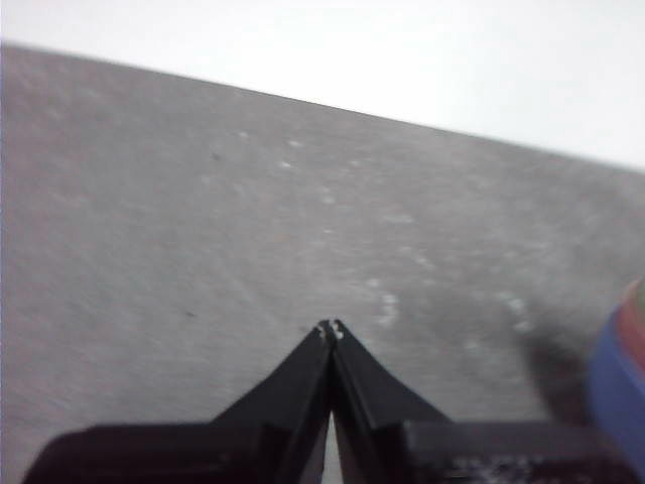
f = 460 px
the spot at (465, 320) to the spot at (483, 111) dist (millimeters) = 588
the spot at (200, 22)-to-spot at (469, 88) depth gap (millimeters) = 117
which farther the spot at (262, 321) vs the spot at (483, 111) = spot at (483, 111)
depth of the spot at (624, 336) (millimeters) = 267
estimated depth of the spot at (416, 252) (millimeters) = 437
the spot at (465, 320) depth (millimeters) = 366
